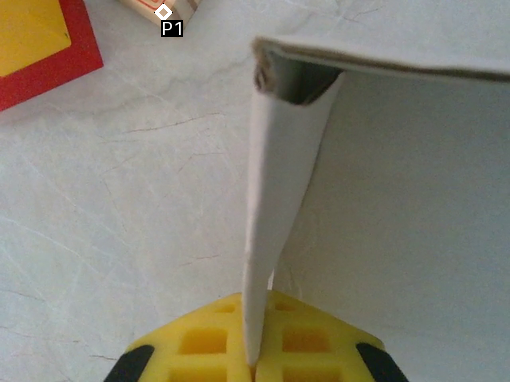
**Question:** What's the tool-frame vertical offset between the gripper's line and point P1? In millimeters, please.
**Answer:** Up 82 mm.

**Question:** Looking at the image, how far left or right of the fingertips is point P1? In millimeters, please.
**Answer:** Left 33 mm.

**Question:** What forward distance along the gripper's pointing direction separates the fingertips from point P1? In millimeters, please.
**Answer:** 64 mm.

